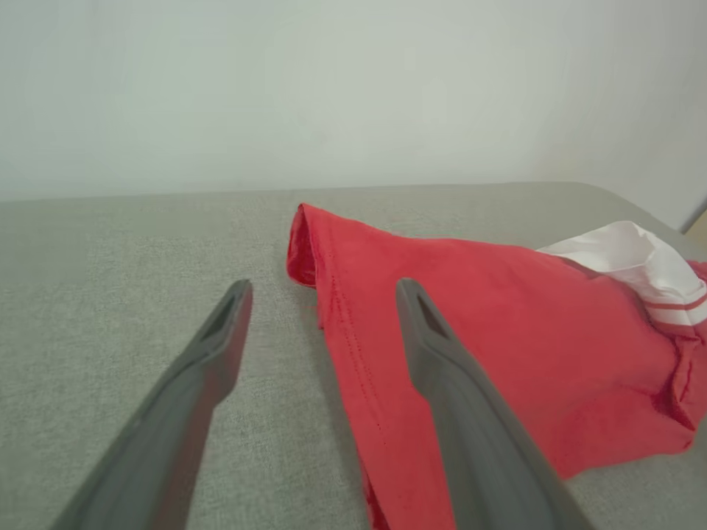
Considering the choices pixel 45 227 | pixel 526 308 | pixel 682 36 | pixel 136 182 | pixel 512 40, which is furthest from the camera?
pixel 682 36

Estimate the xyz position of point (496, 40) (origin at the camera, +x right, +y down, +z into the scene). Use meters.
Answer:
(0.214, -0.336, 0.553)

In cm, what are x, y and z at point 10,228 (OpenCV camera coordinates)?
(-26.8, -3.0, 25.1)

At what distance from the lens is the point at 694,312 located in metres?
0.246

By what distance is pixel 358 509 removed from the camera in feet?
0.533

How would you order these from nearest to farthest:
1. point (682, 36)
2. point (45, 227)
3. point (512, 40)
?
point (45, 227) → point (512, 40) → point (682, 36)

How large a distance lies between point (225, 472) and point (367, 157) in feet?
1.698

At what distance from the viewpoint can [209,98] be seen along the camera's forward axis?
44.6 cm

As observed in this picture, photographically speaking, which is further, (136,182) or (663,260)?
(136,182)

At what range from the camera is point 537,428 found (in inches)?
7.63

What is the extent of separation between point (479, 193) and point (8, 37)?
565 millimetres

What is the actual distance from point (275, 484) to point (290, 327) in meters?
0.094

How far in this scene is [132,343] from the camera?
0.640 ft

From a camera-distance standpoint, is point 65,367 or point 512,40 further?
point 512,40

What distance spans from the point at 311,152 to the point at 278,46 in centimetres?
14.6

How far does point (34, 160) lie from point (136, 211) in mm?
240

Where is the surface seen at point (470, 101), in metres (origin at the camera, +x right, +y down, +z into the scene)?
(0.189, -0.265, 0.599)

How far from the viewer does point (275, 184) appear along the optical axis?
55.4cm

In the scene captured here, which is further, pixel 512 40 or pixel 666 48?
pixel 666 48

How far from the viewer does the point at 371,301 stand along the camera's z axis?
212 mm

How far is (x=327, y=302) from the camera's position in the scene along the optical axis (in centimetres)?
20.3

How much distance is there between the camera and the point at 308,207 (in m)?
0.231

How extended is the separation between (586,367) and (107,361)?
0.895 feet
